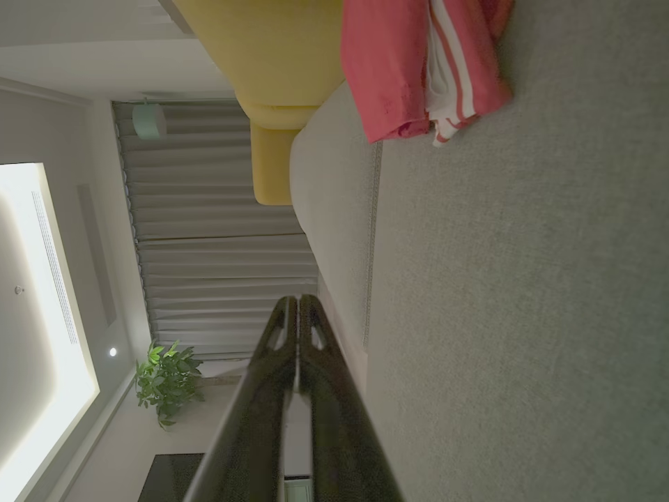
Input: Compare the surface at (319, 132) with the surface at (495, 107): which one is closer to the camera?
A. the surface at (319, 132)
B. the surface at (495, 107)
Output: B
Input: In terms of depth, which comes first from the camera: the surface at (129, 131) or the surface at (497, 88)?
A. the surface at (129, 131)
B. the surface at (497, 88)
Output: B
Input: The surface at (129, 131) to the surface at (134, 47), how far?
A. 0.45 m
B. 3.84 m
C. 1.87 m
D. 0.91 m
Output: C
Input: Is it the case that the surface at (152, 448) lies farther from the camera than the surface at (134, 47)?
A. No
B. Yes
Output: B
